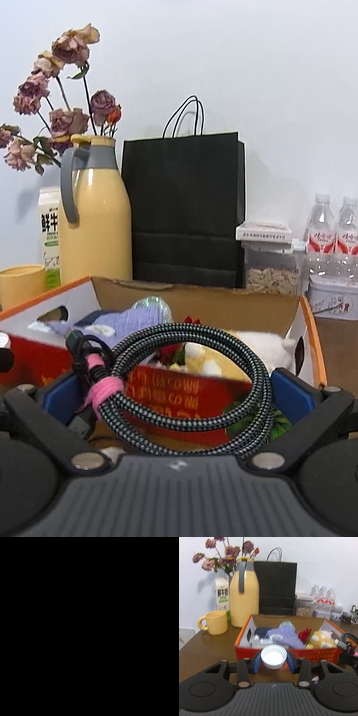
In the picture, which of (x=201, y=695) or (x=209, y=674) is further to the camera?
(x=209, y=674)

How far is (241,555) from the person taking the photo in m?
0.44

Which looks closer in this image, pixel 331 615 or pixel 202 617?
pixel 202 617

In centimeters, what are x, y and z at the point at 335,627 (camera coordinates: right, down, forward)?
(25.3, 0.5, 32.8)

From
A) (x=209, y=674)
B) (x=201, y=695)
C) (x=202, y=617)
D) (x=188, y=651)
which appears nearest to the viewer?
(x=201, y=695)

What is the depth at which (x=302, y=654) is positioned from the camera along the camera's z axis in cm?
20.9

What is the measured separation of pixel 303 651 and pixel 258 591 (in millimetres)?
342

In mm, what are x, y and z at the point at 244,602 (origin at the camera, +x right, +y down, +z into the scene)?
(-100, -100, 412)

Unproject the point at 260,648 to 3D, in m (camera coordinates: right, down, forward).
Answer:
(-0.018, 0.046, 0.218)

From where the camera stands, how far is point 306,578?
0.59 meters

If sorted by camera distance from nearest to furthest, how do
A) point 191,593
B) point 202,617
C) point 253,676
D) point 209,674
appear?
point 209,674 < point 253,676 < point 202,617 < point 191,593

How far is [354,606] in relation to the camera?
2.039ft

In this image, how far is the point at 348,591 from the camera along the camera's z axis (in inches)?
23.57

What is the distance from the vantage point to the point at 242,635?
10.21 inches

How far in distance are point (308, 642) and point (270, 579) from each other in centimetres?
38.8

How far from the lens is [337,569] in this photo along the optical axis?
542 millimetres

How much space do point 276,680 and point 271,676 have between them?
1.6 cm

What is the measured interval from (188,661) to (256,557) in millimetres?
652

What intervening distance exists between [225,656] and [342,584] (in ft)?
2.82

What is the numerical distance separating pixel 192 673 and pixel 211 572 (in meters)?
0.67

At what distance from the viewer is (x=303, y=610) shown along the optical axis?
21.69 inches

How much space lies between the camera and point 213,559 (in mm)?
389
